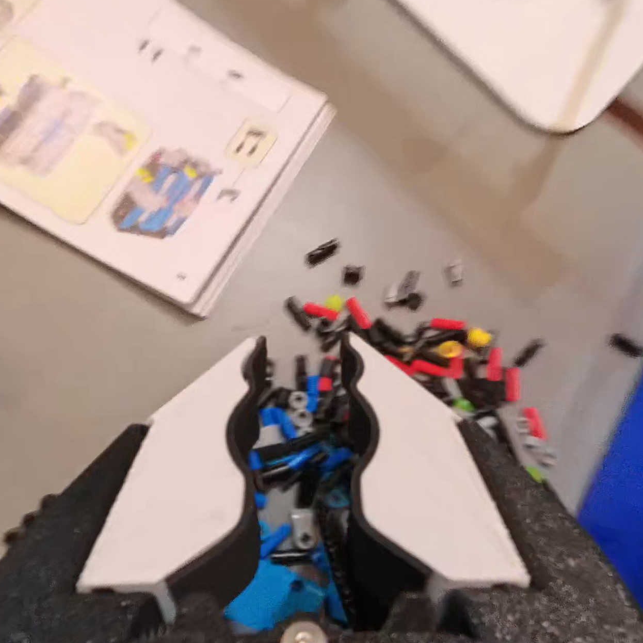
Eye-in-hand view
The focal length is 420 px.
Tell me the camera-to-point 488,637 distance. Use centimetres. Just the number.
5.0

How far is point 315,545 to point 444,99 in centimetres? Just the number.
23.2

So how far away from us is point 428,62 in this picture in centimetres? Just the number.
24.6

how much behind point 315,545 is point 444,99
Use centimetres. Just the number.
8.4

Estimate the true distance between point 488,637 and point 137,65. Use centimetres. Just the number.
24.5

